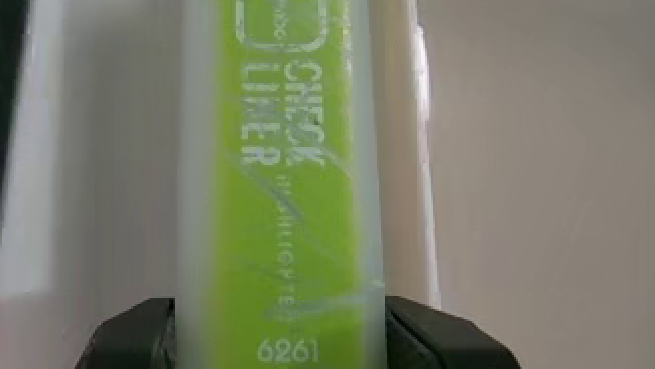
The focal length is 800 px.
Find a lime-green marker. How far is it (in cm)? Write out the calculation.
Location: (287, 140)
Endpoints: (182, 148), (375, 148)
Apparent size = 375 - 182 = 193 px
Physical size: about 2.4 cm
Depth = focal length * physical size / apparent size = 800 * 2.4 / 193 = 9.9 cm
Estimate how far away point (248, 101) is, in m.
0.098
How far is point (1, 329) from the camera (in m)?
0.128
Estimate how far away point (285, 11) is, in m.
0.101
